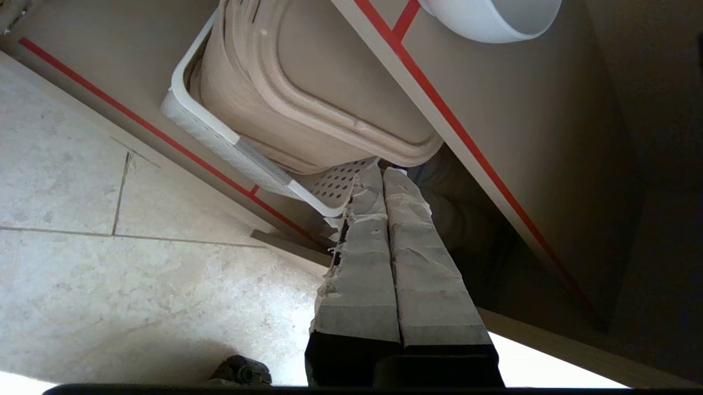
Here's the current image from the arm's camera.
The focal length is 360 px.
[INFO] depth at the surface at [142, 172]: 22 inches.
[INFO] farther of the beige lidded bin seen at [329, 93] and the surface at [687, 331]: The surface at [687, 331].
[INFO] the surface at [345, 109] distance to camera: 13 inches.
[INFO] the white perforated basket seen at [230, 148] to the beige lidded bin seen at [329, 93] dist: 7 inches.
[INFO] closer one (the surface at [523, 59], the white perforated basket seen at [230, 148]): The surface at [523, 59].
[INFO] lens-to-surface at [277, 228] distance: 23 inches.
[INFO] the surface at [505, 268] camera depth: 26 inches.
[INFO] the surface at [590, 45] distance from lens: 16 inches.
